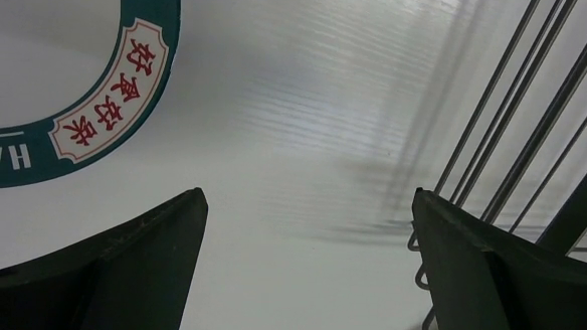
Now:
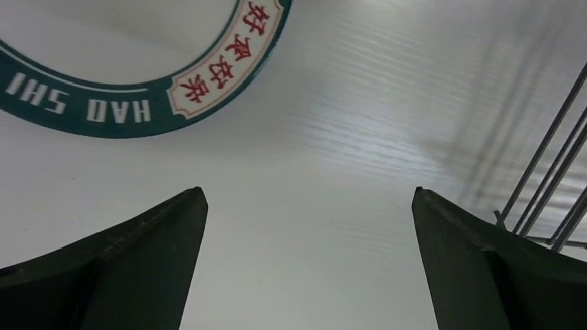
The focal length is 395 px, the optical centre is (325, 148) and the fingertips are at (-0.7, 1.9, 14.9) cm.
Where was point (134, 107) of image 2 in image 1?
[11, 153]
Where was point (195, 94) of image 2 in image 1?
[81, 136]
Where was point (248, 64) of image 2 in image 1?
[138, 105]
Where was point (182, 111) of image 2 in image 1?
[68, 155]
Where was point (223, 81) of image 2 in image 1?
[112, 123]
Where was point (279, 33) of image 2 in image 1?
[168, 74]
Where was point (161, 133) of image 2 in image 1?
[46, 180]
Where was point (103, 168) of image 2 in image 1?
out of view
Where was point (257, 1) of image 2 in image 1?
[140, 39]
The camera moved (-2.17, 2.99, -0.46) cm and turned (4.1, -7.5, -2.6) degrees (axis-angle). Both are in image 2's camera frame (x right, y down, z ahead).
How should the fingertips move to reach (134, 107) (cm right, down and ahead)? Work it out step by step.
Match in image 1: (11, 153)
Lens distortion: small
With the camera's turn undone = (11, 153) rotated by (-4.1, 7.5, 2.6) degrees = (87, 168)
Parallax in y = 168 - 107 = 61 px
Pixels from centre = 168 - 148 = 20 px
Depth = (focal length * move down - pixels from centre * move ahead) / parallax = (395 * 2.99 - 20 * (-0.46)) / 61 = (1181.05 - (-9.2)) / 61 = 1190.25 / 61 = 19.5 cm
Right of the camera = (x - centre x) * depth / focal length = (134 - 325) * 19.5 / 395 = -9.4 cm
Down from the camera = (y - centre y) * depth / focal length = (107 - 148) * 19.5 / 395 = -2.0 cm
From the fingertips = (right, down, depth) - fingertips = (-9.4, -2.0, 19.5) - (-0.7, 1.9, 14.9) = (-8.7, -3.9, 4.6) cm
Would closing now pinch that exact spot? no
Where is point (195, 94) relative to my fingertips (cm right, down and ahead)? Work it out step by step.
Match in image 1: (81, 136)
Lens distortion: small
With the camera's turn undone = (81, 136) rotated by (-4.1, 7.5, 2.6) degrees = (148, 155)
Parallax in y = 155 - 94 = 61 px
Pixels from centre = 155 - 148 = 7 px
Depth = (focal length * move down - pixels from centre * move ahead) / parallax = (395 * 2.99 - 7 * (-0.46)) / 61 = (1181.05 - (-3.22)) / 61 = 1184.27 / 61 = 19.4 cm
Right of the camera = (x - centre x) * depth / focal length = (195 - 325) * 19.4 / 395 = -6.4 cm
Down from the camera = (y - centre y) * depth / focal length = (94 - 148) * 19.4 / 395 = -2.7 cm
From the fingertips = (right, down, depth) - fingertips = (-6.4, -2.7, 19.4) - (-0.7, 1.9, 14.9) = (-5.7, -4.6, 4.5) cm
Would closing now pinch that exact spot? no
